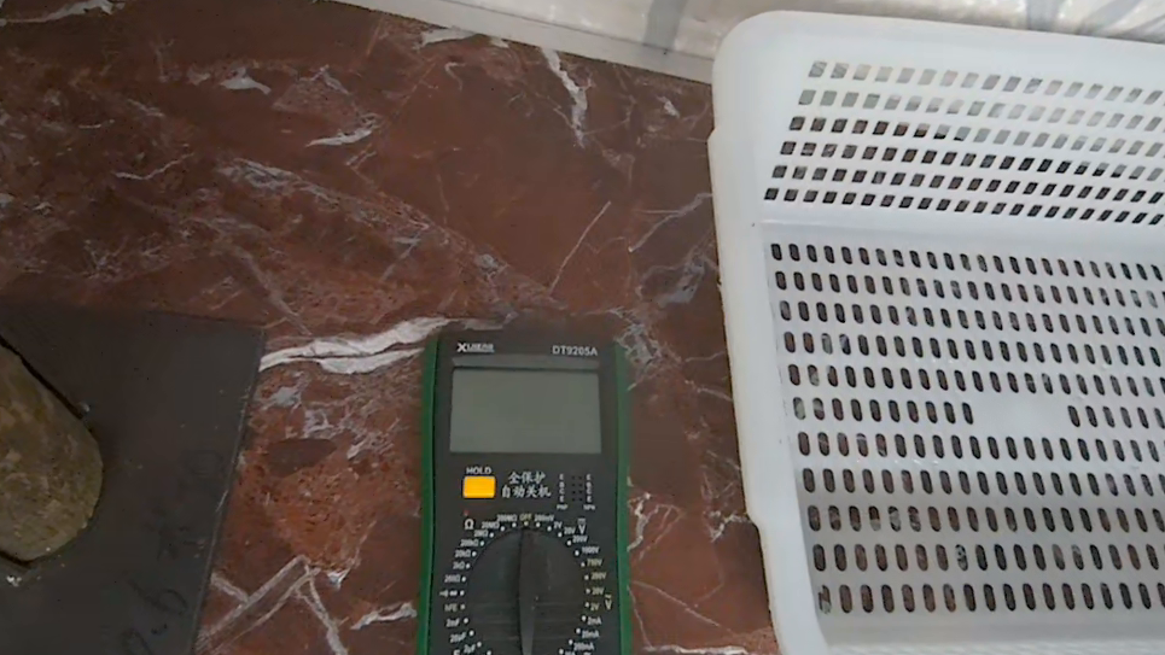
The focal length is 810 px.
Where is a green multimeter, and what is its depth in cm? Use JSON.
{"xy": [525, 639], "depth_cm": 29.7}
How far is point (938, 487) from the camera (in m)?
0.37
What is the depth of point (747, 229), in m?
0.29
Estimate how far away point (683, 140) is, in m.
0.44
